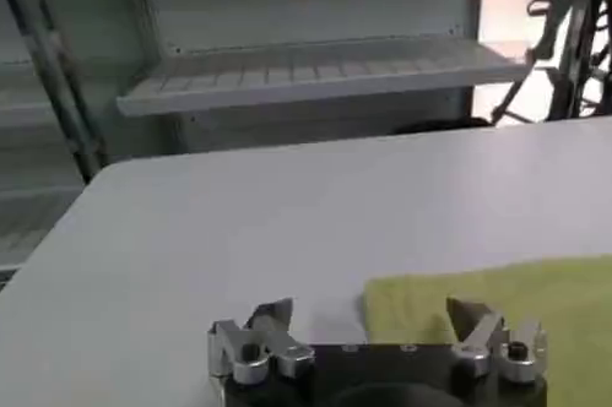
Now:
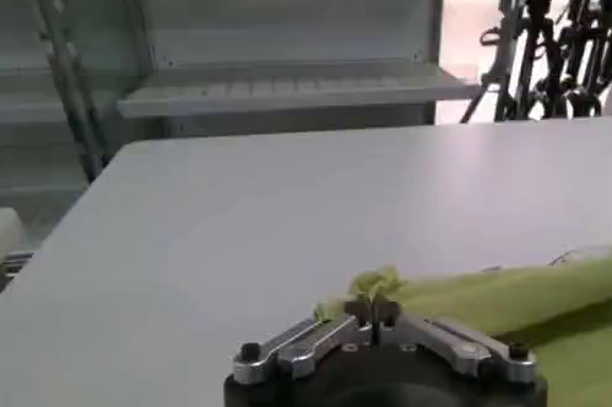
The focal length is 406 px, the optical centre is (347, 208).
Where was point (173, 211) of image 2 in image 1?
[151, 282]
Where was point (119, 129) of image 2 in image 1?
[120, 128]
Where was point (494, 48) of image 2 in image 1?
[544, 18]
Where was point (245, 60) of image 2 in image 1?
[260, 43]
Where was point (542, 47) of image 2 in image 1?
[605, 15]
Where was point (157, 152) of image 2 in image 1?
[143, 177]
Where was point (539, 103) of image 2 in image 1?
[594, 80]
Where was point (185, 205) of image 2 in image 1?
[169, 269]
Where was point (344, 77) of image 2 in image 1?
[371, 60]
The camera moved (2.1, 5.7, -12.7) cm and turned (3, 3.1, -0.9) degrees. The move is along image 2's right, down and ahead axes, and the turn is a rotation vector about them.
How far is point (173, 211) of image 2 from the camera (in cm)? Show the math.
Match in image 1: (151, 282)
Lens distortion: small
With the camera's turn undone = (151, 282) rotated by (-3, -3.1, 0.9) degrees = (119, 303)
Parallax in y = 303 - 211 = 92 px
Pixels from centre = 303 - 208 = 95 px
Depth = (focal length · move down - pixels from centre · move ahead) / parallax = (406 · 5.7 - 95 · (-12.7)) / 92 = (2314.2 - (-1206.5)) / 92 = 3520.7 / 92 = 38.3 cm
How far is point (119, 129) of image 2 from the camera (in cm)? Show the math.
Match in image 1: (120, 128)
Lens distortion: small
With the camera's turn undone = (120, 128) rotated by (-3, -3.1, 0.9) degrees = (94, 144)
Parallax in x = 94 - 119 = -25 px
Pixels from centre = 94 - 347 = -253 px
Depth = (focal length · move right - pixels from centre · move ahead) / parallax = (406 · 2.1 - (-253) · (-12.7)) / (-25) = (852.6 - 3213.1) / (-25) = -2360.5 / (-25) = 94.4 cm
